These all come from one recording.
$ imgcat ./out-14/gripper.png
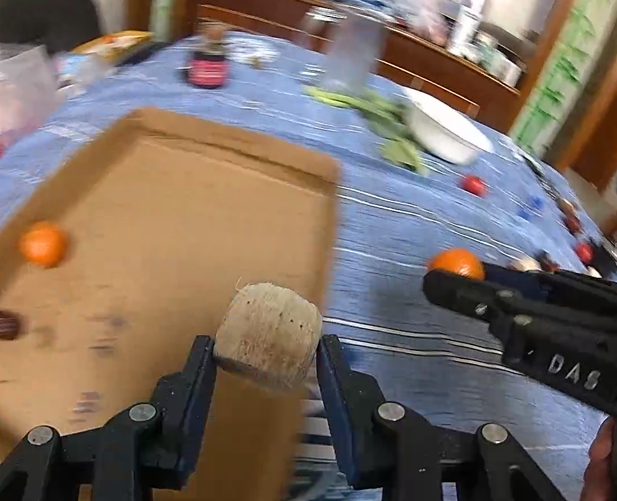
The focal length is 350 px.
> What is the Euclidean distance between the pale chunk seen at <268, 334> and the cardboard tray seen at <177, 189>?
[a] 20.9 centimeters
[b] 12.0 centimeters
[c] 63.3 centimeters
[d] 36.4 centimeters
a
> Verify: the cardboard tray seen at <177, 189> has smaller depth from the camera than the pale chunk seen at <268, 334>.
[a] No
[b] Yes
a
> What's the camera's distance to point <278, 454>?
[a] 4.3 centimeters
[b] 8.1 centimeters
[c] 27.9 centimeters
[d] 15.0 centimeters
d
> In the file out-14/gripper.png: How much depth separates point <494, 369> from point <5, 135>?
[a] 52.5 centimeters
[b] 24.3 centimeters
b
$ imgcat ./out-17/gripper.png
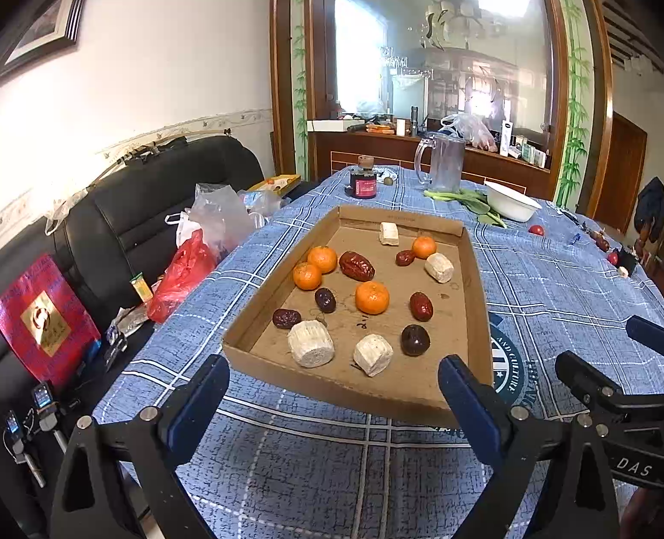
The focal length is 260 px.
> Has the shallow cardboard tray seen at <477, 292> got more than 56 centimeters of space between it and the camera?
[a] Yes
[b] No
b
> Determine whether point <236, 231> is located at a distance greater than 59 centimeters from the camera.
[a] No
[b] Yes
b
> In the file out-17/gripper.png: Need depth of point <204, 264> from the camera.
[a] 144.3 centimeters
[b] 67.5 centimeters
b
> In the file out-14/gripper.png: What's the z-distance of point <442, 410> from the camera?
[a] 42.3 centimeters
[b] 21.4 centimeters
b
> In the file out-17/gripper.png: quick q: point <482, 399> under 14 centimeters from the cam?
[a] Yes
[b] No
a
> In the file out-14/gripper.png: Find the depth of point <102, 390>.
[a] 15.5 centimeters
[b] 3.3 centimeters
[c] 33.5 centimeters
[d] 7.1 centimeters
a
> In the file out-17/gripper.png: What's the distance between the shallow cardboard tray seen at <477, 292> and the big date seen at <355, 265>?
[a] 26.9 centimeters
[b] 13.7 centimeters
b
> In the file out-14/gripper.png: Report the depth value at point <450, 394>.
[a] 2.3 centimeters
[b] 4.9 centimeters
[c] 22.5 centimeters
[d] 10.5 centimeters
c
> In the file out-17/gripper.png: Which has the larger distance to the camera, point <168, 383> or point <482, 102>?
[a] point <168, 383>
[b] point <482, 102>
b
